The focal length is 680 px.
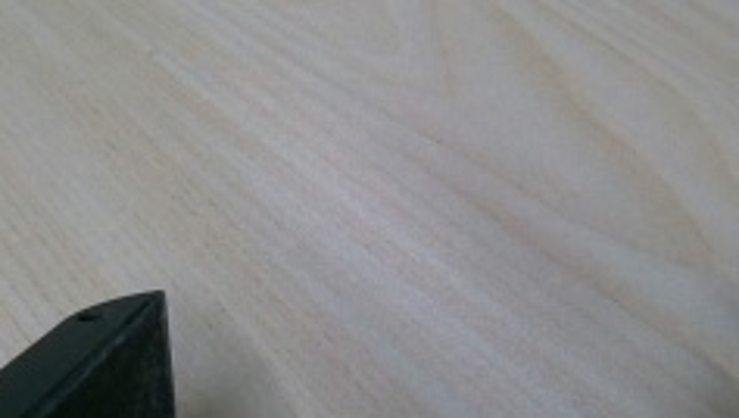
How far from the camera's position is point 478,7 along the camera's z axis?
147 millimetres

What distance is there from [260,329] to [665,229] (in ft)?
0.233

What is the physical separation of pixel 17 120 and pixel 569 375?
11.2 centimetres

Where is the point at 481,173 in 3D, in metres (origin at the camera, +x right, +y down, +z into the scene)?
(0.021, -0.006, 0.123)

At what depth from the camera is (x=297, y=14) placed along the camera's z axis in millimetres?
147

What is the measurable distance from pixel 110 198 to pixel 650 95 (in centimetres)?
10.3

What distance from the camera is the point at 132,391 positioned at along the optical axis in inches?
2.94

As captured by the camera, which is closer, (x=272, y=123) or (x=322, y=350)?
(x=322, y=350)

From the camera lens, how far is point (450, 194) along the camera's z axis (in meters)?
0.121

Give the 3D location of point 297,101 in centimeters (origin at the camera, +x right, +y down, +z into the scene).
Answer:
(-1.4, -2.0, 13.4)

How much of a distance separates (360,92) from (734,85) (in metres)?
0.074

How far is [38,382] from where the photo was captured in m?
0.064

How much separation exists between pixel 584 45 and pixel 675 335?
0.210 ft

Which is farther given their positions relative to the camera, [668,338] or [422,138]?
[422,138]

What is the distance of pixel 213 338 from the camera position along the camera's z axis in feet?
0.353

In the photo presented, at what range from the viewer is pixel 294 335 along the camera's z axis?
107 millimetres

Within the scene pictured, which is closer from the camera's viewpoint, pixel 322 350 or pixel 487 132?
pixel 322 350

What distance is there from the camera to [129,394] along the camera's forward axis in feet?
0.243

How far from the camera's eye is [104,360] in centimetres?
6.9

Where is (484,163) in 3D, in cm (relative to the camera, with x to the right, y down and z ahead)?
(2.1, -0.8, 12.5)

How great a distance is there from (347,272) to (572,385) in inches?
1.59
